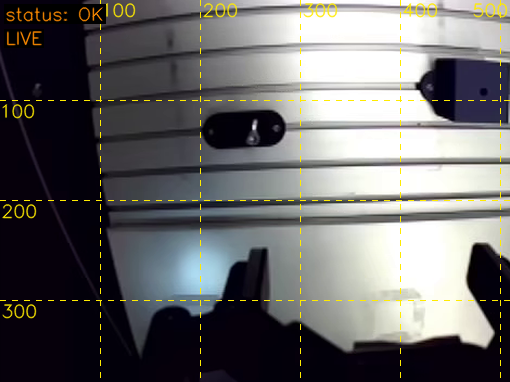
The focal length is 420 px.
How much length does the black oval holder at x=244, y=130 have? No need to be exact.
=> 10cm.
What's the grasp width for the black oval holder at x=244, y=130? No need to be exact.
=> 5cm.
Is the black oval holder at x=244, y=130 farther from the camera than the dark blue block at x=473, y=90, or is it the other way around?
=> The black oval holder.
